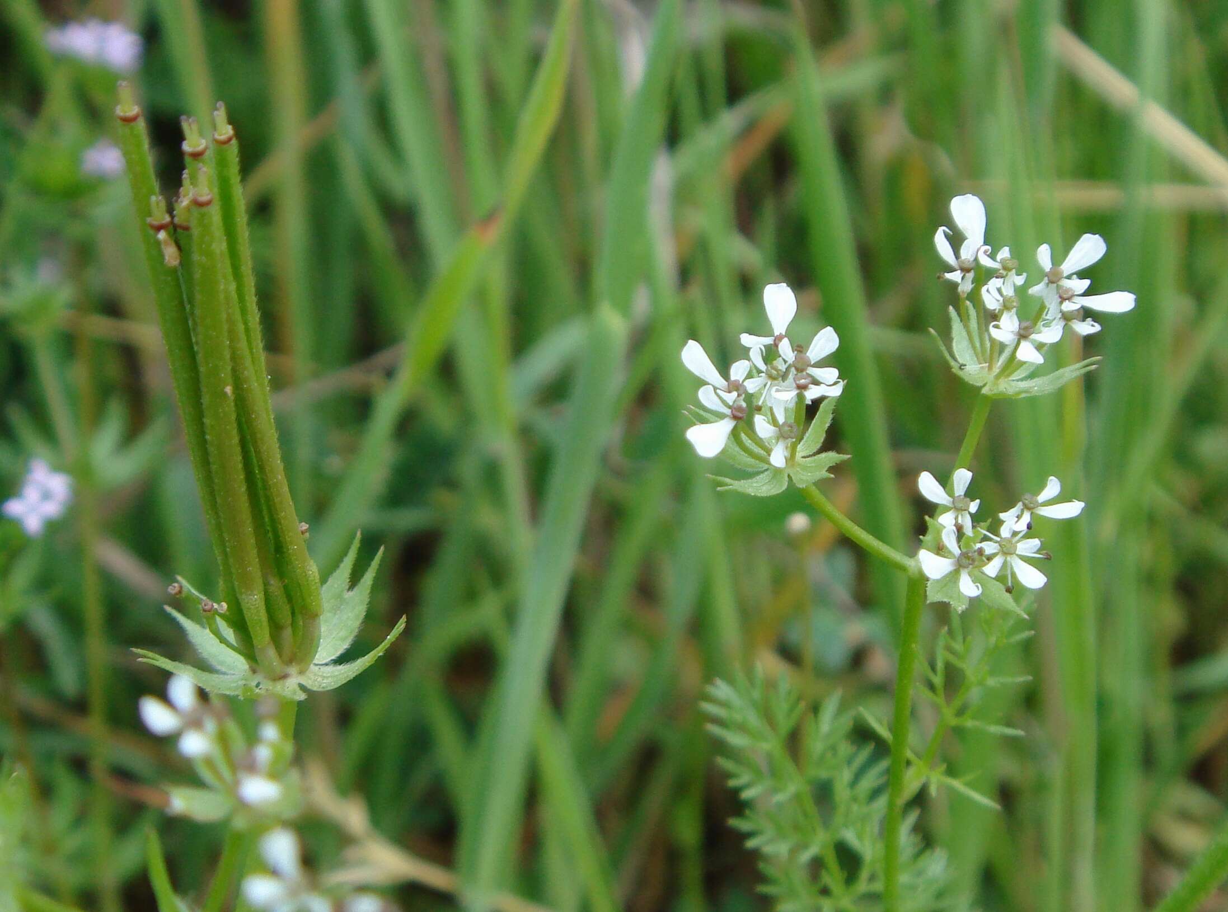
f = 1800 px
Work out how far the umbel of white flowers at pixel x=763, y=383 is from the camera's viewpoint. ~14.1 centimetres
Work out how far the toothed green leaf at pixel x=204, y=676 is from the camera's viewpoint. ~13.4 centimetres
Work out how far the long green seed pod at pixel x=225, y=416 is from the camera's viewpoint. ~12.8 centimetres
